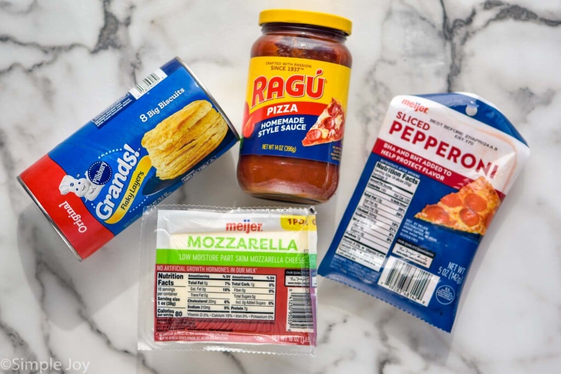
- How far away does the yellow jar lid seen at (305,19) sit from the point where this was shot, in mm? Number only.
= 593
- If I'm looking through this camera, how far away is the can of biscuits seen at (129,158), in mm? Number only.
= 595
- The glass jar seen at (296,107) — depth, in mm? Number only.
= 604
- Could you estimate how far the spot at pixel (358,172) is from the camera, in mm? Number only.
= 677
